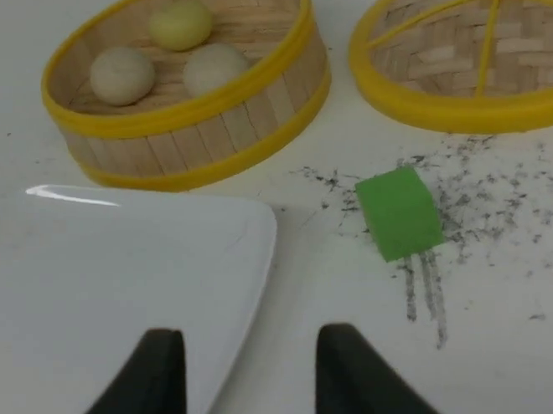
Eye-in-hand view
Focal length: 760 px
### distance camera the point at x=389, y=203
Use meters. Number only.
0.394

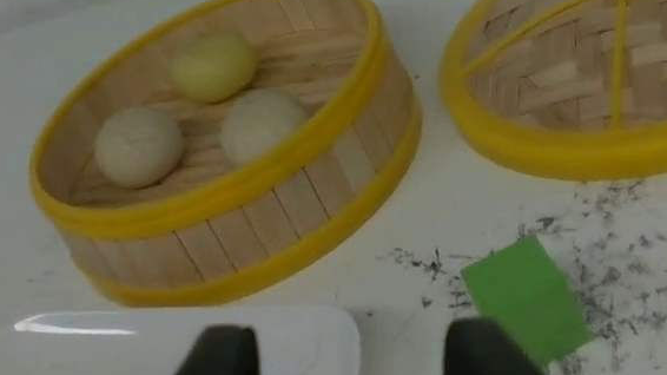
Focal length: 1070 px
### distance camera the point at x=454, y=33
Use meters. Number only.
0.572

